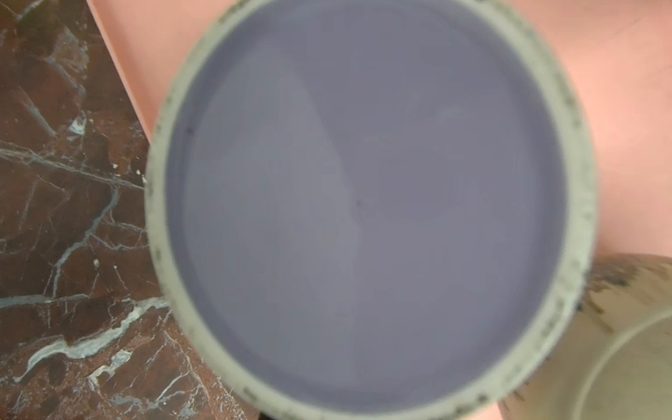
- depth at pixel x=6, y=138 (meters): 0.19
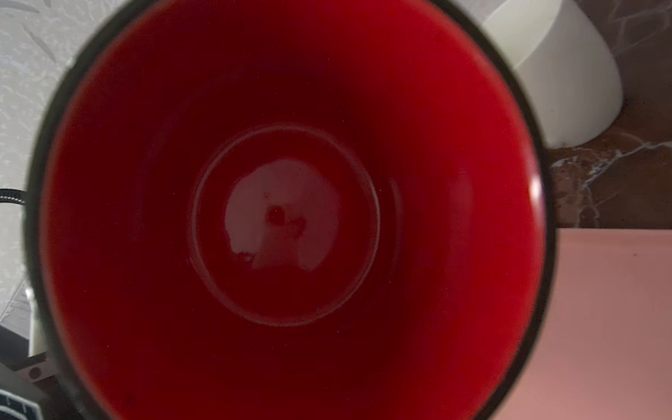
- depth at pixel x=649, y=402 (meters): 0.22
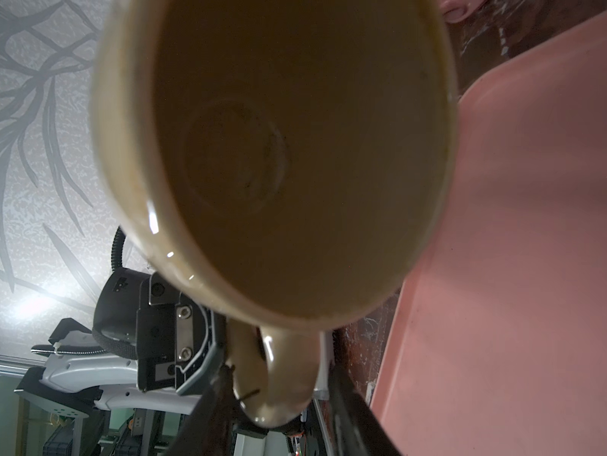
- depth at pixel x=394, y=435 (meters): 0.25
